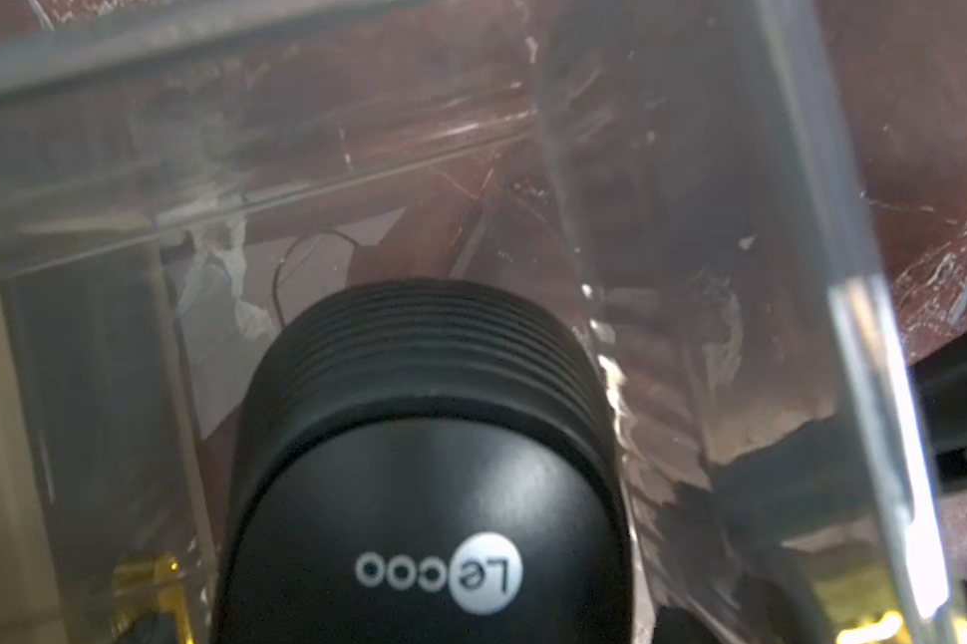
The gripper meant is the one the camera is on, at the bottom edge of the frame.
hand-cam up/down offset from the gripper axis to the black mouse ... up by 16 mm
